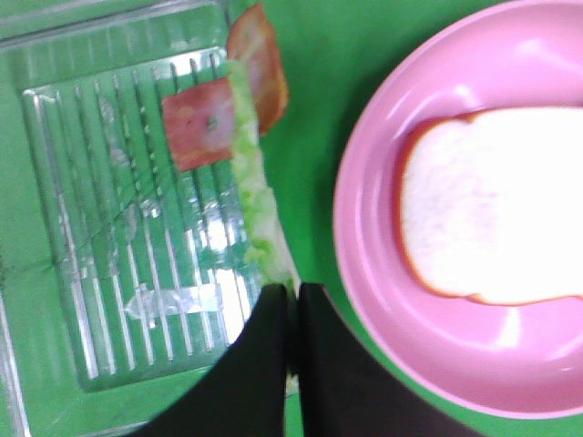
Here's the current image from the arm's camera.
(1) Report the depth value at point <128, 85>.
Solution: 253 millimetres
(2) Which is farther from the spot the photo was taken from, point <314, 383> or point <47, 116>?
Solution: point <47, 116>
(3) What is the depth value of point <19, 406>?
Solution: 256 millimetres
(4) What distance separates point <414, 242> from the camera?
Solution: 236 millimetres
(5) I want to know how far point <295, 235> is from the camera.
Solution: 255 millimetres
